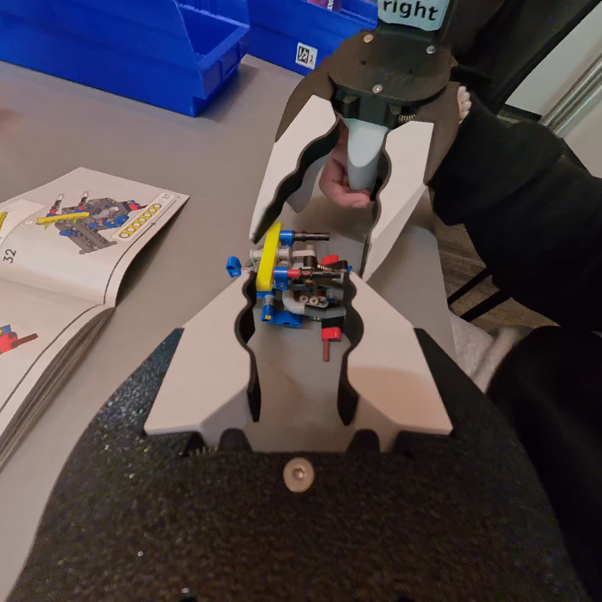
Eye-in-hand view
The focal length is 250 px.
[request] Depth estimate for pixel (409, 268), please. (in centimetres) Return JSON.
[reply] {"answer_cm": 26}
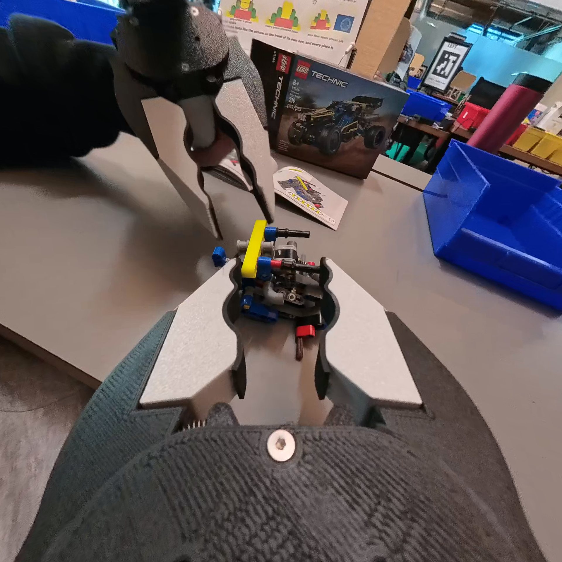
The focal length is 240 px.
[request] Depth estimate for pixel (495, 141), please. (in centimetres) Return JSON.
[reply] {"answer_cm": 47}
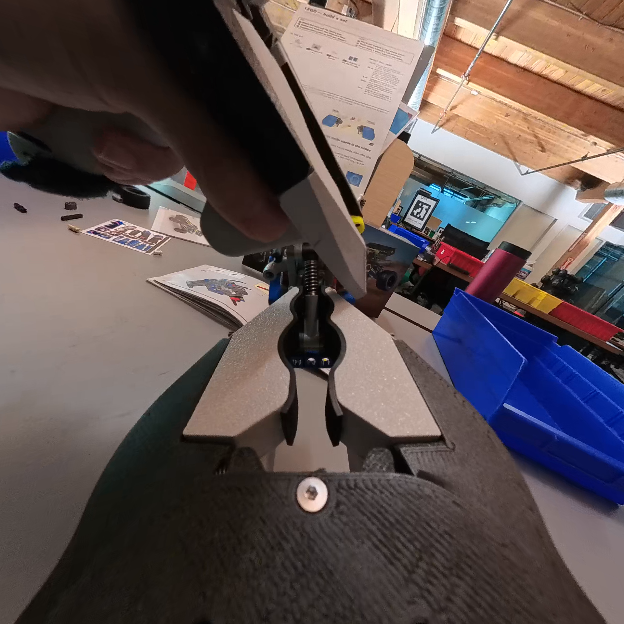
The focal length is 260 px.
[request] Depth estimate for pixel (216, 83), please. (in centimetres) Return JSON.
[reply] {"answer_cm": 6}
